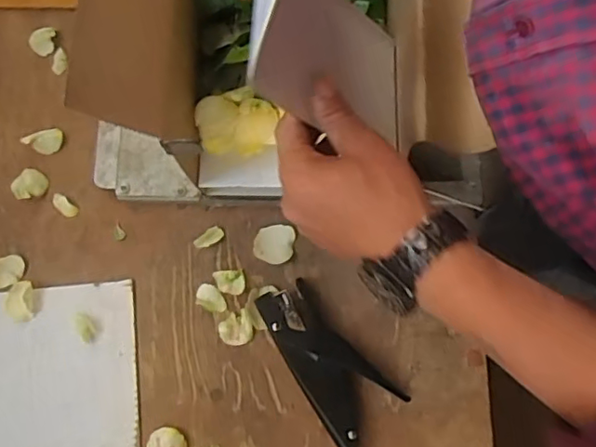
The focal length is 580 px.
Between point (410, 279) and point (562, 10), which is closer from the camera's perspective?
point (562, 10)

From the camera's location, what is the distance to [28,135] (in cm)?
54.5

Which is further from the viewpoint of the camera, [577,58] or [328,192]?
[328,192]

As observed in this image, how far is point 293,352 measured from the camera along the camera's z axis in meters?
0.51

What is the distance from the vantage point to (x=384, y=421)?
52.6cm

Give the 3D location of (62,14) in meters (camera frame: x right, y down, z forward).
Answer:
(-0.247, -0.219, 0.579)

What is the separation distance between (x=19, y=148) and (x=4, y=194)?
49 mm

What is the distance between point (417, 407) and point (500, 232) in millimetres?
175

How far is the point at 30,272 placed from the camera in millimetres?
530

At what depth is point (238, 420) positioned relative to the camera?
522 millimetres

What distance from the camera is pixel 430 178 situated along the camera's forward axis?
21.63 inches

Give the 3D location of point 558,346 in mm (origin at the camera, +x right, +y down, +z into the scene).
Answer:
(129, 61, 301)

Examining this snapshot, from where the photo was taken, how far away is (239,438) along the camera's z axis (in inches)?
20.47

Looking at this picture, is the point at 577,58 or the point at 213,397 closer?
the point at 577,58

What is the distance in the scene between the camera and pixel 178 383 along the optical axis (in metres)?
0.52

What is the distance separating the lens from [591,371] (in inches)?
11.58

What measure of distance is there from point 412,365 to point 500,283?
23.8 centimetres

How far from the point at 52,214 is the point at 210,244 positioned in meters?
0.16

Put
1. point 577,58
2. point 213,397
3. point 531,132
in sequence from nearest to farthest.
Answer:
point 577,58
point 531,132
point 213,397

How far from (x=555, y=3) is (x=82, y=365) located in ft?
1.53

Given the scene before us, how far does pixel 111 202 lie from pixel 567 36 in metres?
0.42

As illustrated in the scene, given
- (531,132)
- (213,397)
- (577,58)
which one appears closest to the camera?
(577,58)

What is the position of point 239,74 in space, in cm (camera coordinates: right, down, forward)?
(-5.1, -12.9, 49.3)
